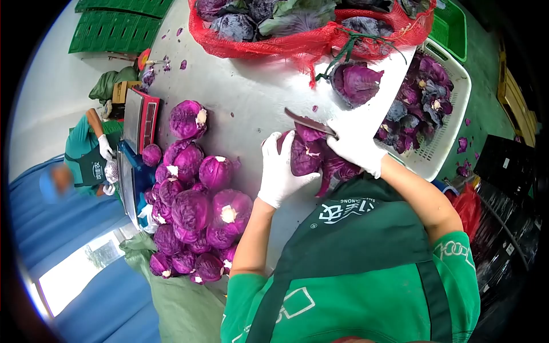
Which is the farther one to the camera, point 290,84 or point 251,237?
point 290,84

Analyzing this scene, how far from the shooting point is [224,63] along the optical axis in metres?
0.44

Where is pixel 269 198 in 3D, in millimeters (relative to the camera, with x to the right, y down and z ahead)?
(-20, 50, 347)

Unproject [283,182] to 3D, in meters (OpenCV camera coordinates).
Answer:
(0.009, 0.018, 0.345)

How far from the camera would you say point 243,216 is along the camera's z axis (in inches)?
18.51

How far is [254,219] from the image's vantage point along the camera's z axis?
34.9cm

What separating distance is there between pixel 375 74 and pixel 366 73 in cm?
2.2

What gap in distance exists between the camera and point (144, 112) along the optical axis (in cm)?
53.2

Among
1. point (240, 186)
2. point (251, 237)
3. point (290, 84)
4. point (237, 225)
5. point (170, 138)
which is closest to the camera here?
point (251, 237)

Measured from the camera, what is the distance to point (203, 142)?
575 millimetres

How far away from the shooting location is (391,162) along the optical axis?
27.3 centimetres

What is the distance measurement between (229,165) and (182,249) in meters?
0.37

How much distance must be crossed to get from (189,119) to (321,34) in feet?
1.32

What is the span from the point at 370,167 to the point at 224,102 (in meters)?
0.44

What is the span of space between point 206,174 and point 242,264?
0.882 feet

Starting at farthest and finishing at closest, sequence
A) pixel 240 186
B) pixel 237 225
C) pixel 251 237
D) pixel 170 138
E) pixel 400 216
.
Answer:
pixel 170 138
pixel 240 186
pixel 237 225
pixel 251 237
pixel 400 216

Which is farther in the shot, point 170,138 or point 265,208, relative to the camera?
point 170,138

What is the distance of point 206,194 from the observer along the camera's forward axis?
1.713 feet

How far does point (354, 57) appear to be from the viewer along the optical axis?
334mm

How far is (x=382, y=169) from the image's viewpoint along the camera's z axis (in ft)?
0.90

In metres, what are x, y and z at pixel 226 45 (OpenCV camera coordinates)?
(-0.116, -0.283, 0.301)

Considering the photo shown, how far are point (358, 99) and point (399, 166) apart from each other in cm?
18.1
